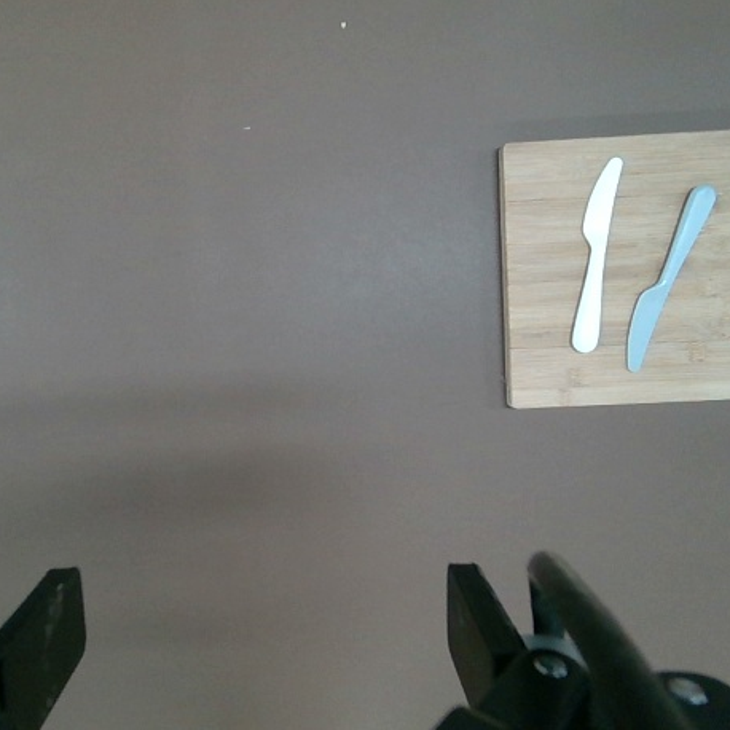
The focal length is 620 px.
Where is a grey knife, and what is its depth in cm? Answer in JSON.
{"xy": [700, 203], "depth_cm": 53.4}
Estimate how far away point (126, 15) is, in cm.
56.5
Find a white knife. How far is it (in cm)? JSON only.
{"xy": [600, 203], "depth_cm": 54.2}
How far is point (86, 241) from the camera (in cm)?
58.0
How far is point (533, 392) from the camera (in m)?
0.558
